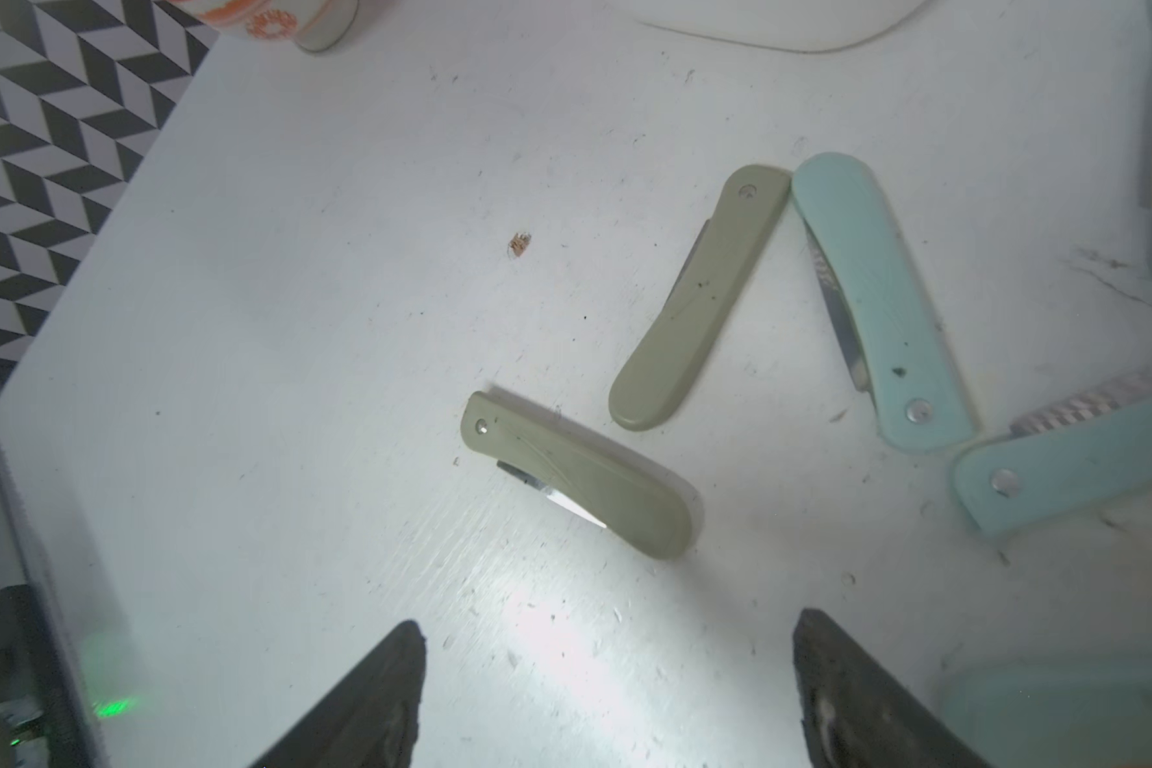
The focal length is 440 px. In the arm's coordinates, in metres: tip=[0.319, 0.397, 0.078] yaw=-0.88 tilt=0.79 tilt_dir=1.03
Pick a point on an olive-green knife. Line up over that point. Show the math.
Olive-green knife: at (595, 485)
Spot straight below the gripper: (632, 598)
Gap right in the image ≈ -0.012 m
Gap up in the image ≈ 0.034 m
Image right, in the arm's axes = (cos(yaw), sin(yaw)) = (cos(-0.88), sin(-0.88)) = (0.637, -0.771)
Image up, in the arm's axes = (-sin(yaw), cos(yaw)) = (0.771, 0.637)
Move = gap right * image right + gap up * image up = -0.012 * (0.637, -0.771) + 0.034 * (0.771, 0.637) = (0.019, 0.031) m
New position = tip + move = (0.319, 0.397) + (0.019, 0.031) = (0.338, 0.428) m
Length of the move = sqrt(0.019^2 + 0.031^2) = 0.036 m
Lined up to begin with (within 0.02 m)? 0.036 >= 0.02, so no
